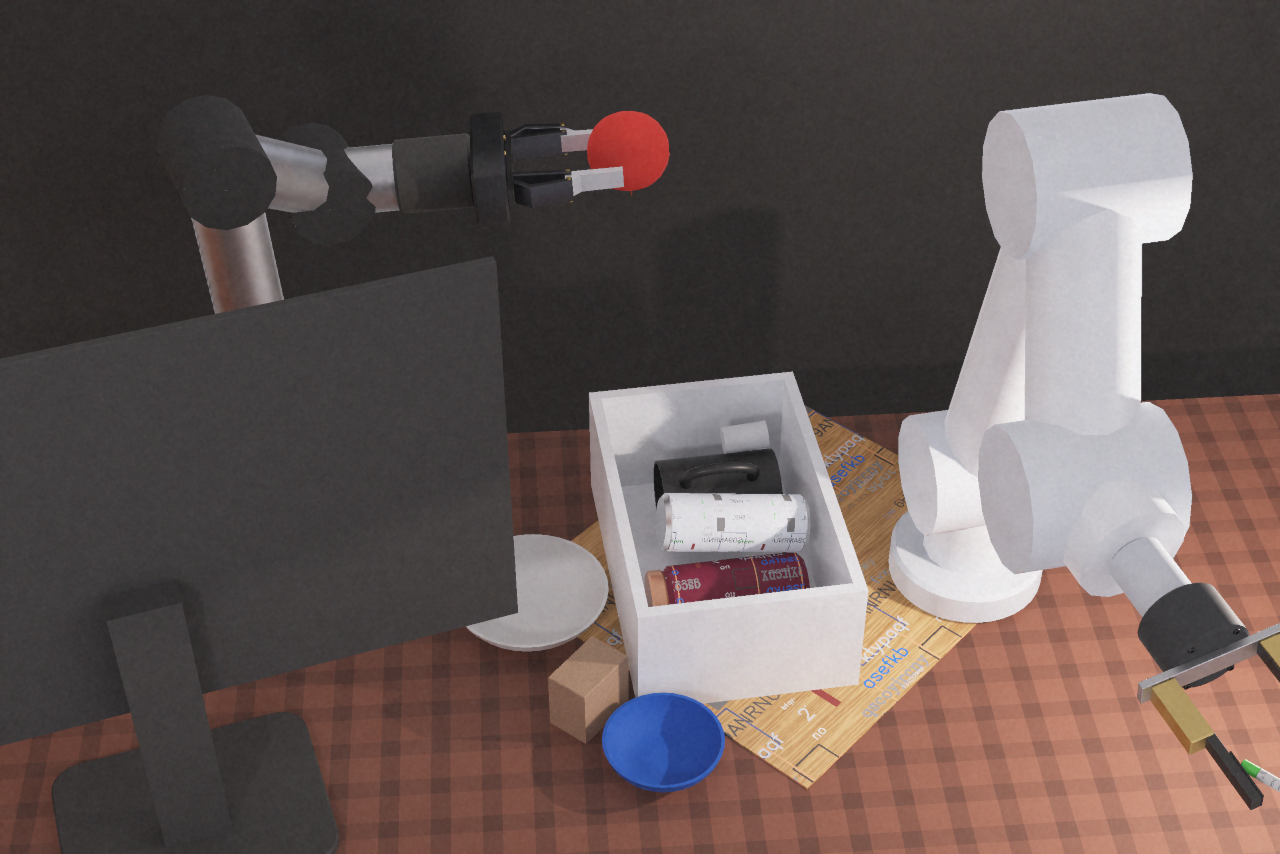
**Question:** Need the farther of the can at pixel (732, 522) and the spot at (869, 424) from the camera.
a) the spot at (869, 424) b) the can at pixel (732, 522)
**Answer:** a

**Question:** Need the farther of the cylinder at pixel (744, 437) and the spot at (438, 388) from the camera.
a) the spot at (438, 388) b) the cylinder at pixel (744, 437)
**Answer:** b

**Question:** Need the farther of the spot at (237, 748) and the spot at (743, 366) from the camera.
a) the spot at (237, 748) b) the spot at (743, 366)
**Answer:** b

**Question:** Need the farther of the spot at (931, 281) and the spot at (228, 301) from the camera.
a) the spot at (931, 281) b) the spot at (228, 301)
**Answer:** a

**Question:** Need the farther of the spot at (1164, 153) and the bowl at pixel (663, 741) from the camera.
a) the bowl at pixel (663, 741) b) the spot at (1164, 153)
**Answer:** a

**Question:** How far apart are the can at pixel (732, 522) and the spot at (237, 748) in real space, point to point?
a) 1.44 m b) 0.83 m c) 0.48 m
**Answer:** c

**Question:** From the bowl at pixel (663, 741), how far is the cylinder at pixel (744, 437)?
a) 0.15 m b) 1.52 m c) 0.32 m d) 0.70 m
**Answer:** c

